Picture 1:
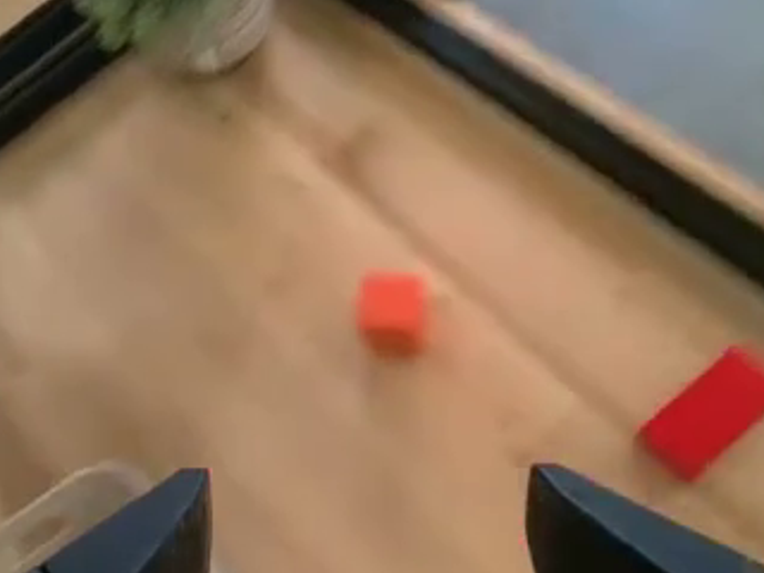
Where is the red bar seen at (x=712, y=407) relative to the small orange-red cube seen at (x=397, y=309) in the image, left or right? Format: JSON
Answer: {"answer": "right"}
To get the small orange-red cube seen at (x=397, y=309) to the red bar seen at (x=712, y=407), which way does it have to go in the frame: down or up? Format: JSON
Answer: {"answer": "down"}
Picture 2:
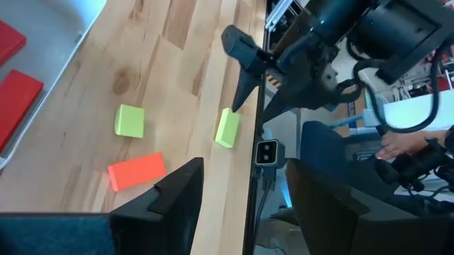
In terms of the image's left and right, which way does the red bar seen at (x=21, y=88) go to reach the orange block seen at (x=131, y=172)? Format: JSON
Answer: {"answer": "right"}
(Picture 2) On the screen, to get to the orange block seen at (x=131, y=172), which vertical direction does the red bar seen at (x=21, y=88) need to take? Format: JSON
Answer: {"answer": "down"}
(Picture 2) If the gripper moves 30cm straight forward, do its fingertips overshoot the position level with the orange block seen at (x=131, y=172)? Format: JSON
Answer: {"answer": true}
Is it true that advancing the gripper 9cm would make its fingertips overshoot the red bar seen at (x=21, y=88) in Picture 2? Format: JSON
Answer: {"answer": false}
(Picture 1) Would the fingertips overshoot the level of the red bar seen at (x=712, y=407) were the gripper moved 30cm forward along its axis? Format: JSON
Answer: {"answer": true}
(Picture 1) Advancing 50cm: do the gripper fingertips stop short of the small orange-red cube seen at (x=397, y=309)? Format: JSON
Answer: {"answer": false}
